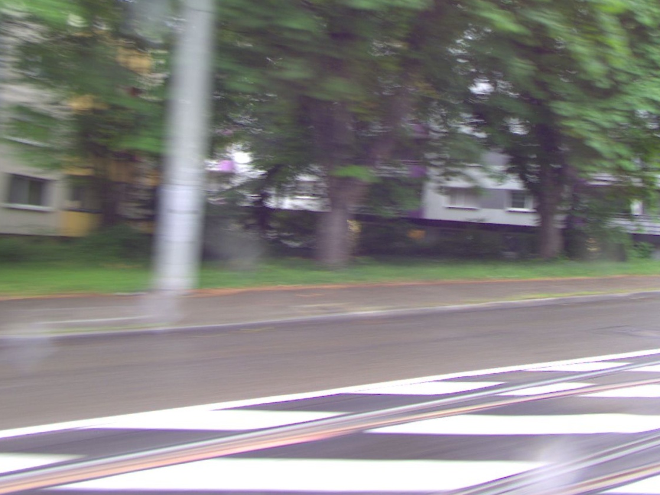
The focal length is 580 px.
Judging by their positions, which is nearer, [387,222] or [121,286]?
[121,286]

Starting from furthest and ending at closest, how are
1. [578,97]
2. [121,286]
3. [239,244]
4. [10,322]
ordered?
[239,244]
[578,97]
[121,286]
[10,322]

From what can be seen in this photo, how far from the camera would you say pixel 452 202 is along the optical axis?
39.4m

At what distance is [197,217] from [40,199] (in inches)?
453

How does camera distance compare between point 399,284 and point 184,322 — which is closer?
point 184,322

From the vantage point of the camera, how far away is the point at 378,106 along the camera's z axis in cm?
1814

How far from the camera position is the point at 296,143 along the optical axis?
18.8 meters

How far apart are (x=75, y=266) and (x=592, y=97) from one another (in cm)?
1547

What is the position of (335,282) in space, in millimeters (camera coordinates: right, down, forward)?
(122, 731, 12637)

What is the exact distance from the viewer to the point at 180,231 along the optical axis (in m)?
10.8

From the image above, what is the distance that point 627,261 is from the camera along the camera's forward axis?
2205cm

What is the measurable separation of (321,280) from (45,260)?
637cm

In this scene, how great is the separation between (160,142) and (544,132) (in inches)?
596

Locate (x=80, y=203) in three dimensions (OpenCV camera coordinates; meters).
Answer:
(-12.34, -2.10, 28.71)

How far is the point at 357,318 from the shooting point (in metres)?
9.53

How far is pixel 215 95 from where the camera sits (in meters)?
13.9

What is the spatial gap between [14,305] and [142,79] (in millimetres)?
5230

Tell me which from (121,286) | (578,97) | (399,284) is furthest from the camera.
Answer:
(578,97)

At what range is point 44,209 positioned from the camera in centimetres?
2654

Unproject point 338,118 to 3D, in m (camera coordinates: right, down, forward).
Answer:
(0.19, -2.80, 13.06)

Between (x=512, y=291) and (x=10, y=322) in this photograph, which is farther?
(x=512, y=291)

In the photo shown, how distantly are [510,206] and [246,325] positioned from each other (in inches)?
1259

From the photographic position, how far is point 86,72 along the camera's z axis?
10.9 meters
